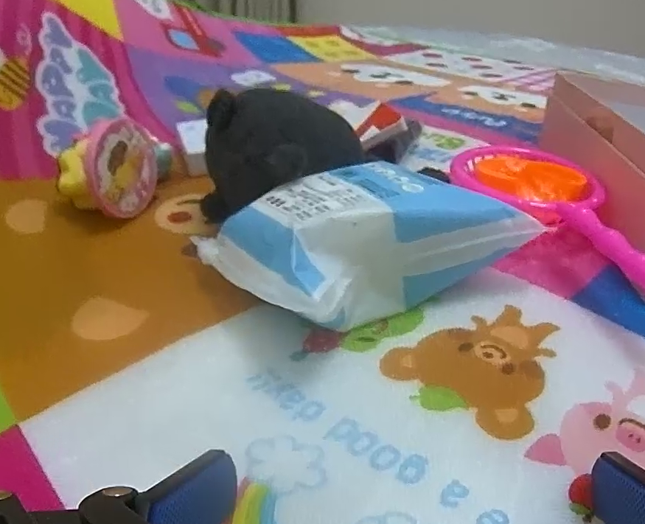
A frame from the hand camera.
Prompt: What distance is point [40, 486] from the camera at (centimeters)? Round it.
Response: 14 centimeters or so.

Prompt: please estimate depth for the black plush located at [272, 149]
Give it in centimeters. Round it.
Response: Roughly 24 centimeters.

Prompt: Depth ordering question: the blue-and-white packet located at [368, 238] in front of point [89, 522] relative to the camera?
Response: no

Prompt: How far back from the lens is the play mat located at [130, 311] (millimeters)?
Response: The play mat located at [130, 311] sits about 221 millimeters away.

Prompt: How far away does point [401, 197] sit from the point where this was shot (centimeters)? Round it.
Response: Estimated at 21 centimeters.

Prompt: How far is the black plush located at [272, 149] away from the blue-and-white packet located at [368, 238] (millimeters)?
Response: Close to 73 millimeters.

